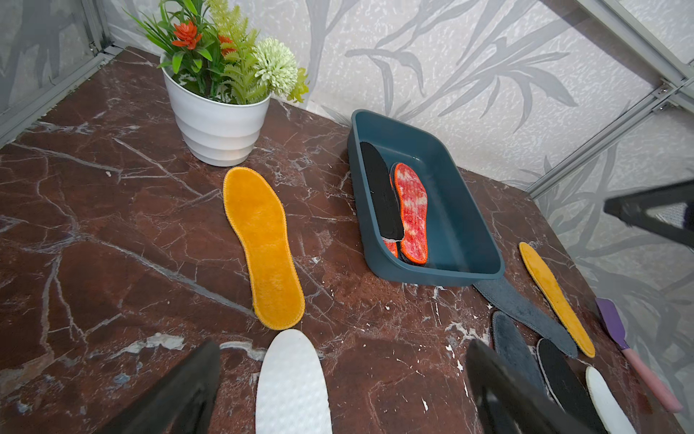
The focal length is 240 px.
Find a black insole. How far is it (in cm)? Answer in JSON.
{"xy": [384, 199], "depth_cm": 43.8}
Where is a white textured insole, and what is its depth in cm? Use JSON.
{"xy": [292, 410], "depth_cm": 23.9}
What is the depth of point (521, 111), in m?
0.639
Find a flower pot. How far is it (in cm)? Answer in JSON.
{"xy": [220, 128], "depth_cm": 31.0}
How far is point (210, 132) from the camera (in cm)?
31.2
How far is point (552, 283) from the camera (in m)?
0.544
